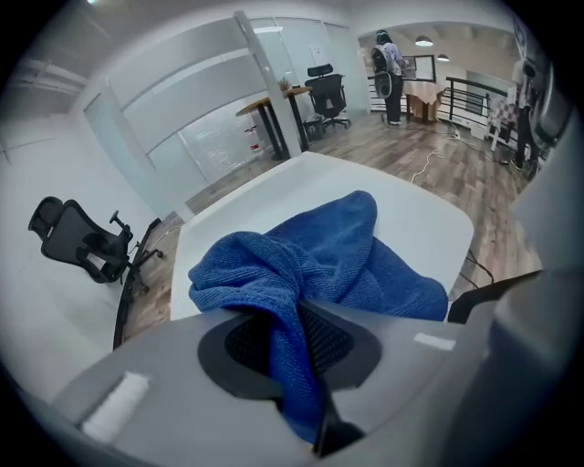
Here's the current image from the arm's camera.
Input: please estimate depth for the cloth at pixel [337, 245]
Report lengths in centimetres.
Output: 13.3cm.
Input: Does point [193, 225] lie beyond 60cm of the camera? Yes or no?
Output: No.
Input: What's the distance from my viewpoint to point [341, 119], in centimetres?
Output: 206.4cm.
Input: Does point [412, 224] sit beyond the 32cm mark from the camera? Yes or no?
Output: No.
